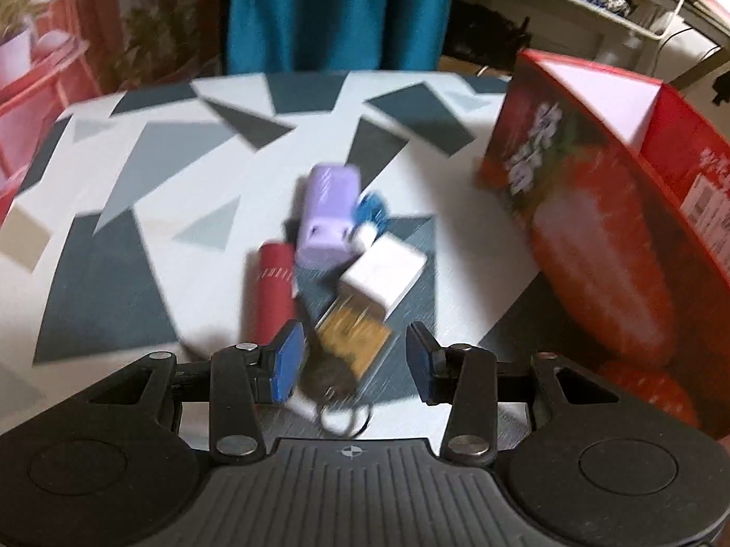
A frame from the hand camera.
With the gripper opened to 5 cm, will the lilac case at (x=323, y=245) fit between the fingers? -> Yep.
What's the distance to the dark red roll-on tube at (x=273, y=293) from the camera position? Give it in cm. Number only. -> 22.9
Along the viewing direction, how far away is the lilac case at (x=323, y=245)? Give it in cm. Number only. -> 25.3
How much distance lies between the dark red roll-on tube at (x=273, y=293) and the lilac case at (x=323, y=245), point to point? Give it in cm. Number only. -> 4.6
